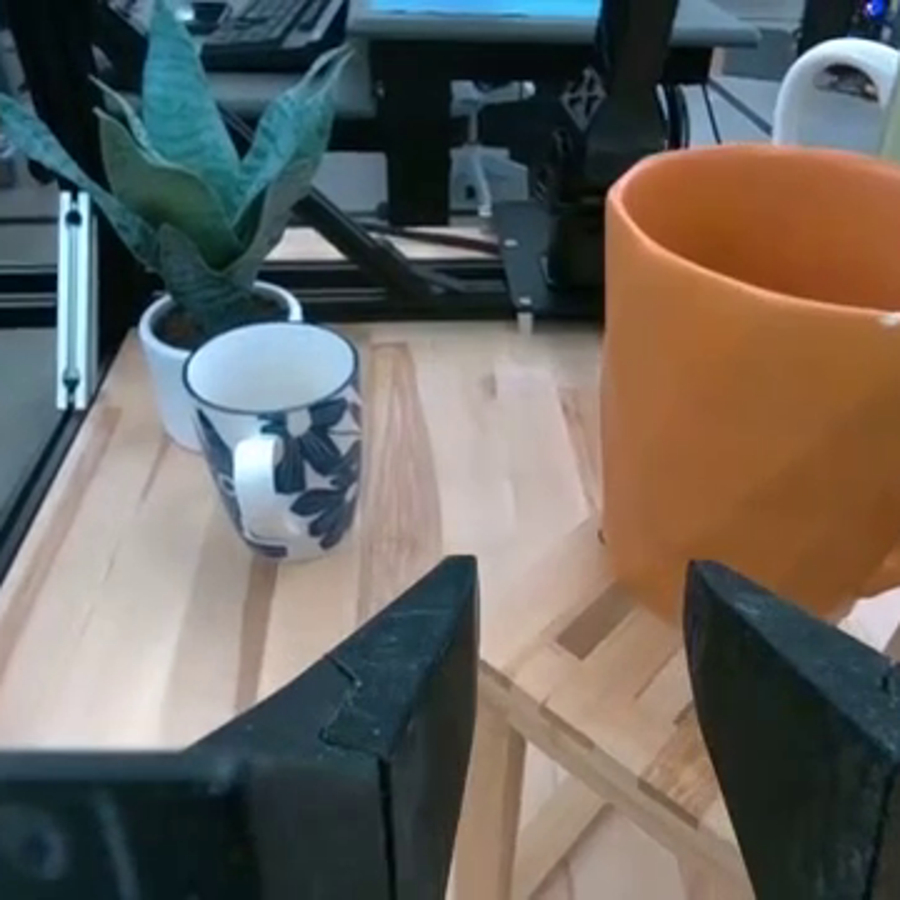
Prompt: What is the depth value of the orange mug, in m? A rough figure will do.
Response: Approximately 0.15 m.

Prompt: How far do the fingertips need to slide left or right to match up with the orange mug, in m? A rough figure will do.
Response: 0.05 m to the right.

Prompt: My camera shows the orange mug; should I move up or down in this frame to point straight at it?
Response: Up.

